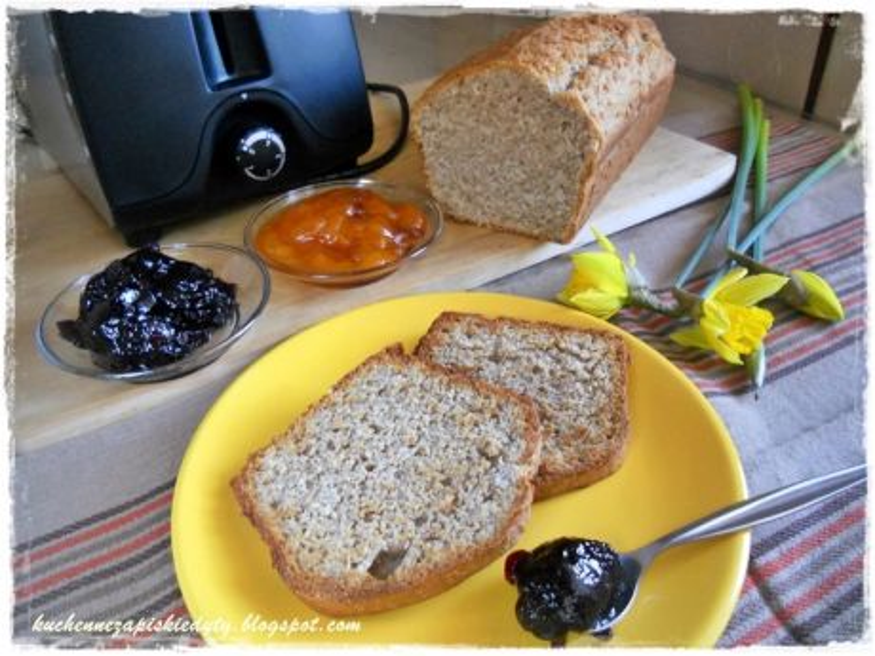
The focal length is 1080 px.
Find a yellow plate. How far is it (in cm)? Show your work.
Pixel: (486, 601)
Opposite edges: (177, 493), (737, 499)
Size in the image = √((737 − 177)² + (499 − 493)²) = 560 px
Physical size ≈ 20.4 cm
Distance from the camera = focal length × physical size / size in the image = 1080 × 20.4 / 560 = 39.3 cm
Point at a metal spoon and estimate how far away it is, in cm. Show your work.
Pixel: (721, 527)
Opposite edges: (590, 630), (864, 464)
Size in the image = √((864 − 590)² + (630 − 464)²) = 320 px
Physical size ≈ 11.1 cm
Distance from the camera = focal length × physical size / size in the image = 1080 × 11.1 / 320 = 37.5 cm
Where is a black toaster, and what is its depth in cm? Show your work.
Pixel: (191, 107)
Opposite edges: (23, 103), (366, 103)
Size in the image = 366 − 23 = 343 px
Physical size ≈ 16.4 cm
Distance from the camera = focal length × physical size / size in the image = 1080 × 16.4 / 343 = 51.6 cm
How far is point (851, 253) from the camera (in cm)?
52.8
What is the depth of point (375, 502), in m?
0.395
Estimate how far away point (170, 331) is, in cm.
45.3
